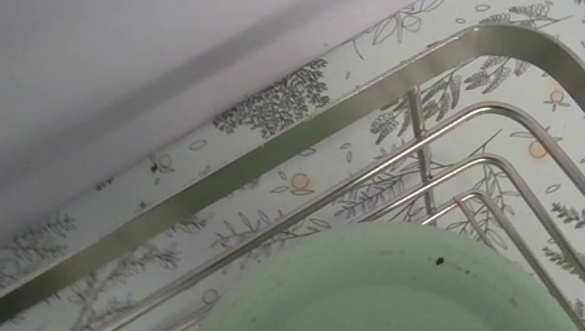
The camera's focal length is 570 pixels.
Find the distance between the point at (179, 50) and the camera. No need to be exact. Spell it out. twenty-three centimetres
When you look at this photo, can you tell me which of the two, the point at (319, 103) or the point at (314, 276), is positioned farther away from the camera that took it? the point at (319, 103)
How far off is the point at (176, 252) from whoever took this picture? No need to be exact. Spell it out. twenty-five centimetres
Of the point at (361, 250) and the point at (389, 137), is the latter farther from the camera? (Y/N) Y
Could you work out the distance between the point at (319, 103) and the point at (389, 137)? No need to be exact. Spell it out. four centimetres
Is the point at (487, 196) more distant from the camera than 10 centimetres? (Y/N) Y
